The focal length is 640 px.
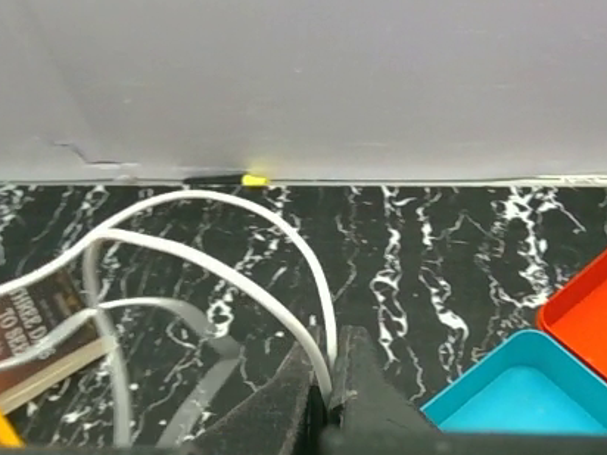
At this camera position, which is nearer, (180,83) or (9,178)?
(180,83)

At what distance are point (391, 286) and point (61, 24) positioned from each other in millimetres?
411

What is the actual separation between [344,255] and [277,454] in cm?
56.9

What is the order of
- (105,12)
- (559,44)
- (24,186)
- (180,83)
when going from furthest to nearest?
(24,186)
(180,83)
(105,12)
(559,44)

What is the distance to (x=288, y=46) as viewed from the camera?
24.84 inches

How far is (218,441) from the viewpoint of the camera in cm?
8.2

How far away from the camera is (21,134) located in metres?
0.78

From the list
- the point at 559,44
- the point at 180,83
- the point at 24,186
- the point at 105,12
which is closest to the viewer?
the point at 559,44

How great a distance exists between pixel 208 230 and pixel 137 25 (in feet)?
0.69

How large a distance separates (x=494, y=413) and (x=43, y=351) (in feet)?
1.33

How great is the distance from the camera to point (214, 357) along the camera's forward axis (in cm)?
58.4

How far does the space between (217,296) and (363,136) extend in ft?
0.76

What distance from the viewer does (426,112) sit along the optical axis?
658mm

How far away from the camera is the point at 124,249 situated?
0.69 metres

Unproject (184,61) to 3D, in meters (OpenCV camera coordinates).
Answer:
(-0.116, -0.165, 0.663)

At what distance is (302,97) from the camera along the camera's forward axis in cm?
67.1

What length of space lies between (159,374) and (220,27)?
329 mm

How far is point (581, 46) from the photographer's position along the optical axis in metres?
0.58

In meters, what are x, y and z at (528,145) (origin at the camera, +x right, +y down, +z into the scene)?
(0.240, -0.088, 0.665)

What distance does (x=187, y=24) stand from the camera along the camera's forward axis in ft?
2.08

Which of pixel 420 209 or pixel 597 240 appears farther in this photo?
pixel 420 209

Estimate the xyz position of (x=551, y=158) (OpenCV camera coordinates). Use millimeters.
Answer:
(267, -75, 668)
